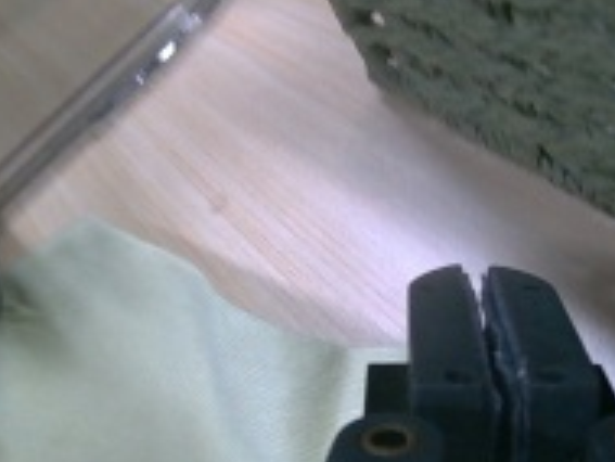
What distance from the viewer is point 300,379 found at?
0.149 metres

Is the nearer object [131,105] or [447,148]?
[447,148]

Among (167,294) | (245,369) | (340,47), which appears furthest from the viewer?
(340,47)

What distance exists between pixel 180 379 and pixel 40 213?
0.093m

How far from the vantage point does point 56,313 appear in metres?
0.201

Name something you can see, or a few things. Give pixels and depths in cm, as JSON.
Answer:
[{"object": "sock", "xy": [148, 382], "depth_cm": 17.1}]

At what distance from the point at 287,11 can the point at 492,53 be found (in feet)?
0.378

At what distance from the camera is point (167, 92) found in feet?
0.773

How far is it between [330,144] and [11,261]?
0.351 feet

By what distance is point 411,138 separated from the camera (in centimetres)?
17.2

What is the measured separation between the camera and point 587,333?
0.402ft

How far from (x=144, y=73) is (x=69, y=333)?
0.306ft

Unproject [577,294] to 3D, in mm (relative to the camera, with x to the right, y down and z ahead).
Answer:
(51, 12, 128)

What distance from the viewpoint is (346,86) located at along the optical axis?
19.5cm

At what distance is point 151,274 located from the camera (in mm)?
190

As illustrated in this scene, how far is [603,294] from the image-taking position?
0.125 meters

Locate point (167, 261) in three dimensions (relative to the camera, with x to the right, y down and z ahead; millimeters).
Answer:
(-35, 8, 190)

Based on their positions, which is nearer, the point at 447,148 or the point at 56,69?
the point at 447,148
